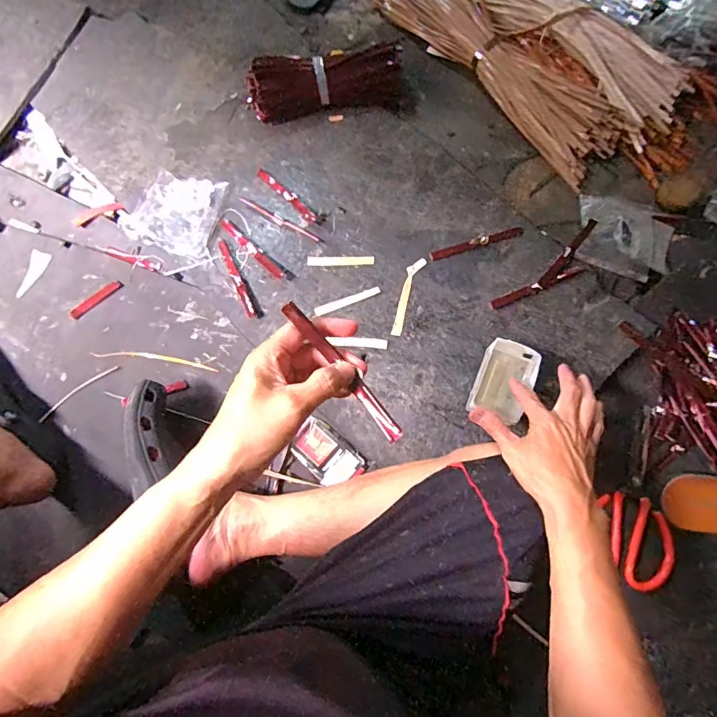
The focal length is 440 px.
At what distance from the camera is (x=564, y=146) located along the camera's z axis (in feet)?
2.360

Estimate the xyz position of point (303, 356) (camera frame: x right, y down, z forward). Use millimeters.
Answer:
(-45, -1, 363)

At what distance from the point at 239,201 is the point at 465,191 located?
0.357 m

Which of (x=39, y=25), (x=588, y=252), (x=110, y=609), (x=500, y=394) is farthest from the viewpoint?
(x=39, y=25)

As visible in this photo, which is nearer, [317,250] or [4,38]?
[317,250]

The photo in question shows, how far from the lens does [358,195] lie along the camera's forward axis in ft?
2.279

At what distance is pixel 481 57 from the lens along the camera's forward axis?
2.504 feet

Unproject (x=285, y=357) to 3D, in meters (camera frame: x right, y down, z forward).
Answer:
(-0.057, -0.001, 0.338)

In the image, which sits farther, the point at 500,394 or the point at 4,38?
the point at 4,38

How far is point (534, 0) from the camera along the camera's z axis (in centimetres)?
73.7

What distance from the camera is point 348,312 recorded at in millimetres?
639

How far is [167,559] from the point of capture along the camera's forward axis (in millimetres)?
308

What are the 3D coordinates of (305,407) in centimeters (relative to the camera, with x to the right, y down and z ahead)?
(-3.8, 3.5, 31.3)

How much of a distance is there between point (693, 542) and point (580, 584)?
300mm

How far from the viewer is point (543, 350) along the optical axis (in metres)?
0.614

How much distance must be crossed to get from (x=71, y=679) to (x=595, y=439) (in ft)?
1.628

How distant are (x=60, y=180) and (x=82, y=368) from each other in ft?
1.144

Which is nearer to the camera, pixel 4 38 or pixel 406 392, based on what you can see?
pixel 406 392

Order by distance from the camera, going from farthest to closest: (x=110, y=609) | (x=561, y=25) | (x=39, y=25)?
(x=39, y=25), (x=561, y=25), (x=110, y=609)

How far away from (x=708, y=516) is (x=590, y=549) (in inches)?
11.78

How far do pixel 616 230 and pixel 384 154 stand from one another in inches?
14.98

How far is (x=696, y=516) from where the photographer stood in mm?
559

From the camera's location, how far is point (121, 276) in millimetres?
648
